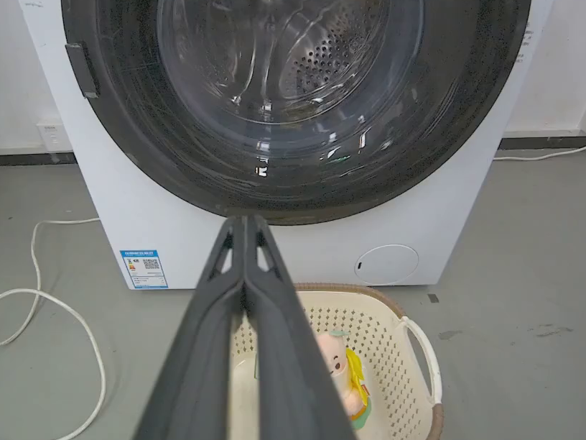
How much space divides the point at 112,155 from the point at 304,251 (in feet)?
1.14

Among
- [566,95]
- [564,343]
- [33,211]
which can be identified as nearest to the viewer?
[564,343]

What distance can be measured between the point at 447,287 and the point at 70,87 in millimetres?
749

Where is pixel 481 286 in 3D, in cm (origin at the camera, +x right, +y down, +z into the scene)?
(37.9, 13.5, 75.5)

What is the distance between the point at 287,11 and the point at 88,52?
0.24 metres

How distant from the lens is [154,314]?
667 millimetres

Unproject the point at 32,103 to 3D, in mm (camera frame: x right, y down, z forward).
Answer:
(-783, -351, 954)

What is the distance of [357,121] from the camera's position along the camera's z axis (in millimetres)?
489

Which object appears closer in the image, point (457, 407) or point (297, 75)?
point (297, 75)

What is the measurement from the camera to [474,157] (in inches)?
20.47

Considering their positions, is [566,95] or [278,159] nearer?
[278,159]

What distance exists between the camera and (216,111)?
47.6 cm

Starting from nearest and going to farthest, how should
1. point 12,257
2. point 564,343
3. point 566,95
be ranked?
point 564,343
point 12,257
point 566,95

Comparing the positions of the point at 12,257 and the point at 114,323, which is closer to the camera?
the point at 114,323

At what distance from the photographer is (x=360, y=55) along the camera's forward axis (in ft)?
1.49

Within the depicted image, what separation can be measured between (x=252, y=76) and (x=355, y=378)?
0.43 m

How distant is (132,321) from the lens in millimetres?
653

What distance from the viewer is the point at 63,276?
73.3 centimetres

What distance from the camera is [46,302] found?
680 mm

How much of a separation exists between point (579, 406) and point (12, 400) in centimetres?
91.1

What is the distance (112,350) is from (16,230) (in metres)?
0.51

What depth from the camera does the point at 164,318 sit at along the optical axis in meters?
0.66

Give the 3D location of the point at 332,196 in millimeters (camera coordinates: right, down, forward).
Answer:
(53, -32, 495)
